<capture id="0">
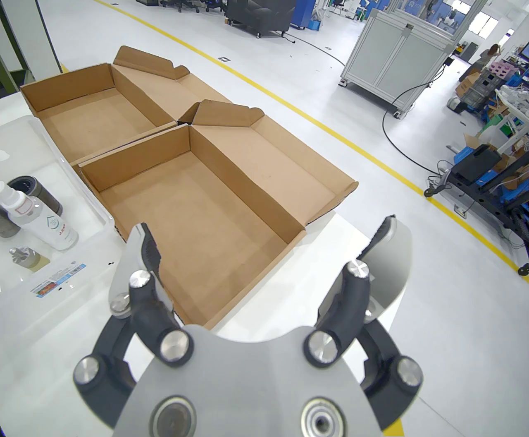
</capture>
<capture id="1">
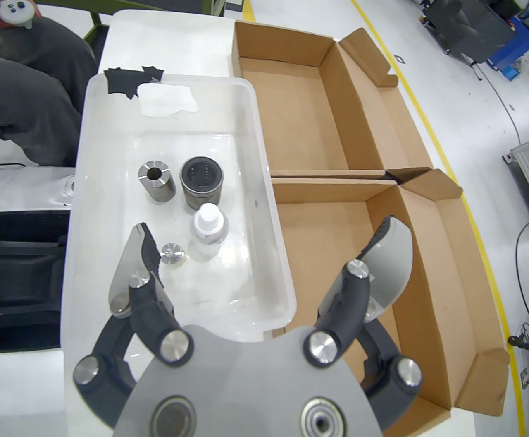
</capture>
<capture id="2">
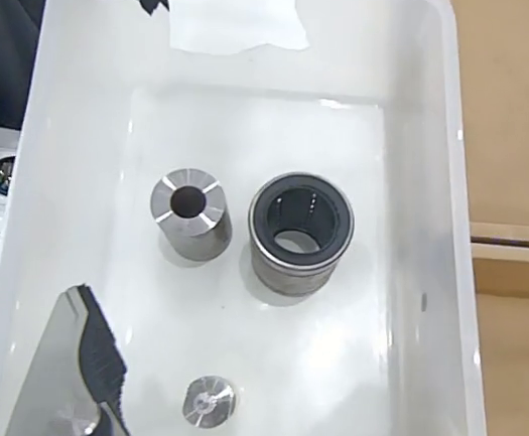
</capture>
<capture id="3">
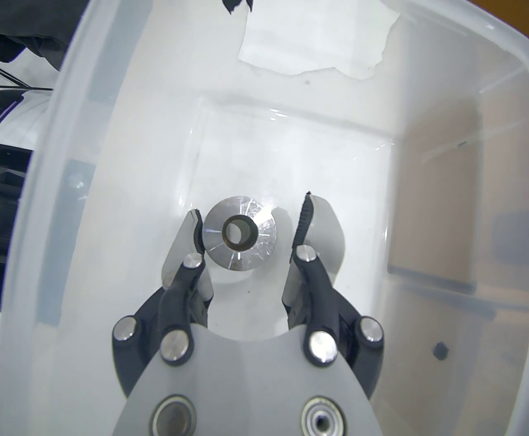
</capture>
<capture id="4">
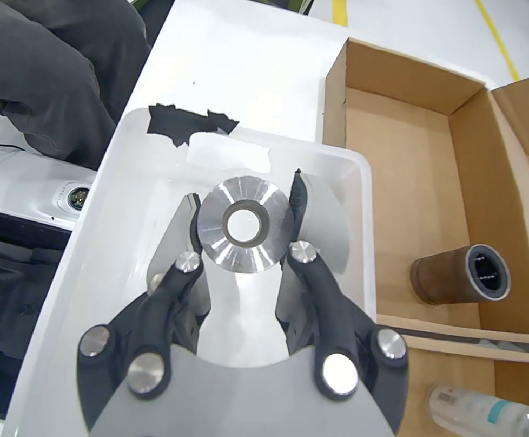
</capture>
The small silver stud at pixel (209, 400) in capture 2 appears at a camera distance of 243 millimeters.
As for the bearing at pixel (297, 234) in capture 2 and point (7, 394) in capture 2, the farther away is the bearing at pixel (297, 234) in capture 2.
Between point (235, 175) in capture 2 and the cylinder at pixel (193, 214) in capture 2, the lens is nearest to the cylinder at pixel (193, 214) in capture 2.
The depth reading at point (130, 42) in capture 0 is 2100 millimeters.
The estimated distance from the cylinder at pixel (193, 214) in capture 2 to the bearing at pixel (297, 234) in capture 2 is 66 millimeters.
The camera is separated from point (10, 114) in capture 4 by 393 millimeters.
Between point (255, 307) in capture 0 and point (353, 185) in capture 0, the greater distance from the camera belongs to point (353, 185) in capture 0.
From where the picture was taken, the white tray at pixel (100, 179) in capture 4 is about 163 millimeters away.
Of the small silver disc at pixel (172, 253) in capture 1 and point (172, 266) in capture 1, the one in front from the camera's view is the small silver disc at pixel (172, 253) in capture 1.
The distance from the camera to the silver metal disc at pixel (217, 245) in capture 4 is 107 millimeters.
